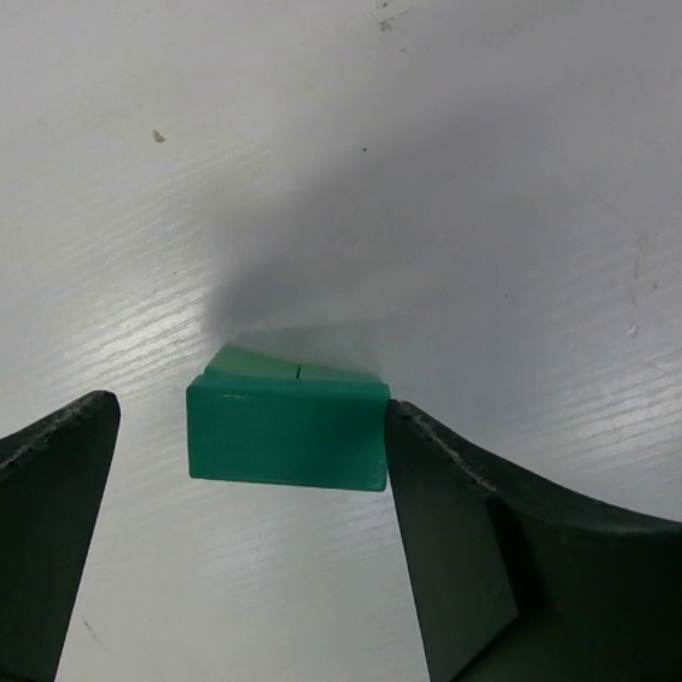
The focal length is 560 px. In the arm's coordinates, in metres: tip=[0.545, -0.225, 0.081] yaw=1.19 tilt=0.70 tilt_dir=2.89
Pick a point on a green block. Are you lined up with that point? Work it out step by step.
Green block: pixel (272, 419)
Going straight down, the gripper lands at: (252, 397)
Error right in the image ≈ 0.006 m
Error up in the image ≈ -0.006 m
Image right, in the arm's axes = (cos(yaw), sin(yaw)) = (cos(1.19), sin(1.19)) = (0.372, 0.928)
Image up, in the arm's axes = (-sin(yaw), cos(yaw)) = (-0.928, 0.372)
Move = error right × image right + error up × image up = 0.006 × (0.372, 0.928) + (-0.006) × (-0.928, 0.372) = (0.008, 0.003) m
Goal = tip + move = (0.545, -0.225) + (0.008, 0.003) = (0.553, -0.222) m
Distance to move = √(0.008² + 0.003²) = 0.009 m
Lined up (within 0.02 m)? 0.009 < 0.02, so yes
